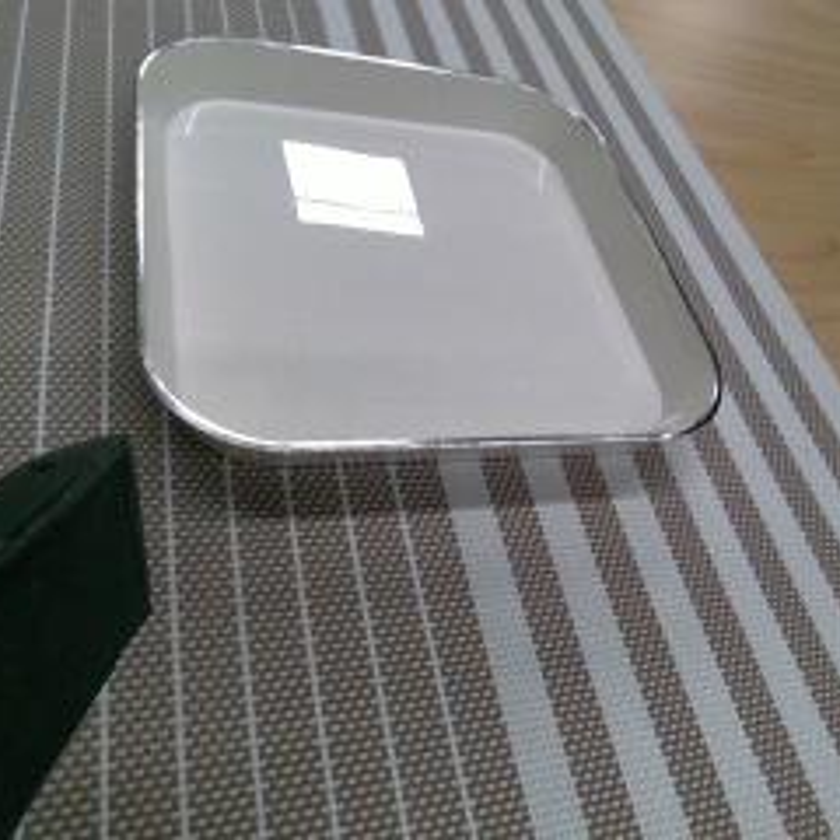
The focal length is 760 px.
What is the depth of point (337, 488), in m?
0.176
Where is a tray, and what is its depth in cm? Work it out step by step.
Pixel: (397, 264)
Endpoints: (138, 248), (656, 248)
Span in the image = 656 - 138 = 518 px
Physical span ~ 15.7 cm
Distance = focal length * physical span / span in the image = 760 * 15.7 / 518 = 23.0 cm
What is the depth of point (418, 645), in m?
0.160
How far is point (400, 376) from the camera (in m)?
0.200
